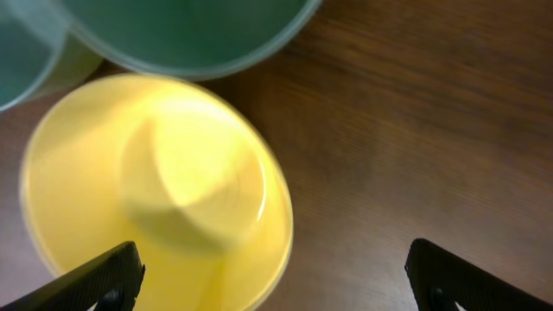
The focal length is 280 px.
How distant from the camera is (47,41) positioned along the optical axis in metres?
0.157

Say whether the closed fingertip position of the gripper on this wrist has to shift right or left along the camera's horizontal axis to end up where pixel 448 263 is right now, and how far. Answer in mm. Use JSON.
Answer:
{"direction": "right", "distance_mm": 47}

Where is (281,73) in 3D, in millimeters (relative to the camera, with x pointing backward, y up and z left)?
(-150, 44, -2)

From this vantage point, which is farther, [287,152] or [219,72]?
[287,152]

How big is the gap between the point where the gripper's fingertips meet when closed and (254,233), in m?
0.068

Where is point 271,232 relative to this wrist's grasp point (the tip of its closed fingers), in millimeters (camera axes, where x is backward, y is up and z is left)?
(-50, -6, 2)

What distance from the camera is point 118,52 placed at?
7.1 cm

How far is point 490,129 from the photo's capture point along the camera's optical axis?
14.6 cm

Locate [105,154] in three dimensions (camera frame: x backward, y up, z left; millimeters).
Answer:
(-148, 1, 91)

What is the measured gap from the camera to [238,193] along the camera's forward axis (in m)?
0.164

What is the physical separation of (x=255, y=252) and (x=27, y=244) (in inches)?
6.59

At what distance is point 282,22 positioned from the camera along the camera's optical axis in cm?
14.1

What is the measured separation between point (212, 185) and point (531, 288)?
197 millimetres

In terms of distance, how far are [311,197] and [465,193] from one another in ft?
0.279

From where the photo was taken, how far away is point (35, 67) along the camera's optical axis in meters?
0.158

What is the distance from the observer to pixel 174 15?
0.130 m

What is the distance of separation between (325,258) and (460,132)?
0.342 ft

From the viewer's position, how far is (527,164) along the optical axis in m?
0.148

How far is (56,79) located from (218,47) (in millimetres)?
72

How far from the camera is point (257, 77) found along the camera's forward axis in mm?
152

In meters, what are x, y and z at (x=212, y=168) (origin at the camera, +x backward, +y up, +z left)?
(-0.163, -0.007, 0.037)

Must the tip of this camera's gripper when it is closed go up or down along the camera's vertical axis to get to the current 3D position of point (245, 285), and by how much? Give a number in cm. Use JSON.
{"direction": "down", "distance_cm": 3.1}

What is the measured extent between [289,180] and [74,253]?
11.4cm

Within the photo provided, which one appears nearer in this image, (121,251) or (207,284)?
(121,251)

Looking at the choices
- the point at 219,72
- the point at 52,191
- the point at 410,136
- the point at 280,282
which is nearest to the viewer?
the point at 219,72

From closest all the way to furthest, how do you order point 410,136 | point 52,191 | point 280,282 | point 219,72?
point 219,72 → point 52,191 → point 410,136 → point 280,282
